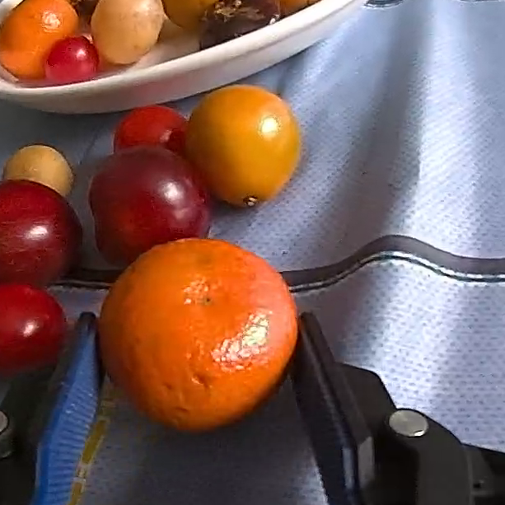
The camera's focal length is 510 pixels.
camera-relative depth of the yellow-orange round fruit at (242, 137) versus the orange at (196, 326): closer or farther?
farther
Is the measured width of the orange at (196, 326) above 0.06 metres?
no
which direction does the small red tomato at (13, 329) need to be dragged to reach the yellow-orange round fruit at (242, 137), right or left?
right
